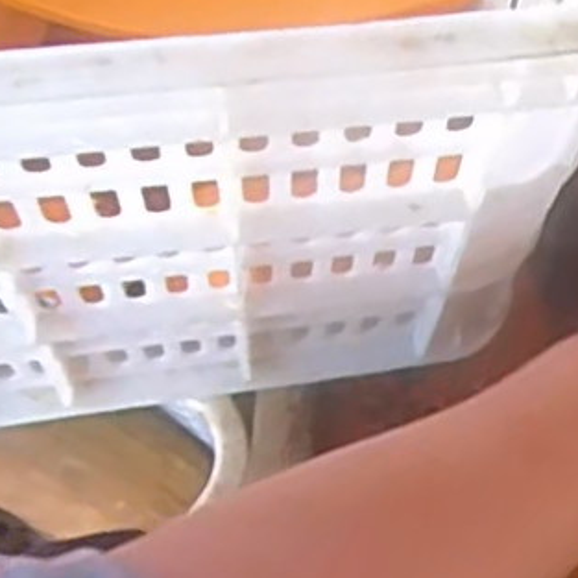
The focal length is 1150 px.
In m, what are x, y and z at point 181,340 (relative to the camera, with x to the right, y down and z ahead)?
(-0.047, 0.022, 0.523)

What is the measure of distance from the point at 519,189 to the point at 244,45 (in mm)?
146

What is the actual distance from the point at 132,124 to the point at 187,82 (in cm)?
3.3

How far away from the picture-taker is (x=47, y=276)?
43.0cm

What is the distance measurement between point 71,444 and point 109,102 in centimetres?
46.1

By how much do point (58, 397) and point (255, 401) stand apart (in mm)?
97

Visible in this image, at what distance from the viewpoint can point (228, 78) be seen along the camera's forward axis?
0.291m

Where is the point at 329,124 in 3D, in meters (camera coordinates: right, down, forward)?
(0.012, -0.050, 0.344)

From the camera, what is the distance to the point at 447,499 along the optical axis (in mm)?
319

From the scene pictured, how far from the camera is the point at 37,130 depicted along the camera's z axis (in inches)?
12.40

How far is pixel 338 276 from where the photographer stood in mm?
467

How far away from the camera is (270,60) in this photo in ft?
0.951

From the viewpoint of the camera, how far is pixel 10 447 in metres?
0.717

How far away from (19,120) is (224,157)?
73 mm

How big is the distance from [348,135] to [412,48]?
2.57 inches

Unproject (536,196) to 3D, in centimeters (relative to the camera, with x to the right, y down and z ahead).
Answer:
(8.9, -3.3, 41.1)

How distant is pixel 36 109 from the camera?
0.978ft

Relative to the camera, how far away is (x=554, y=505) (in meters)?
0.336
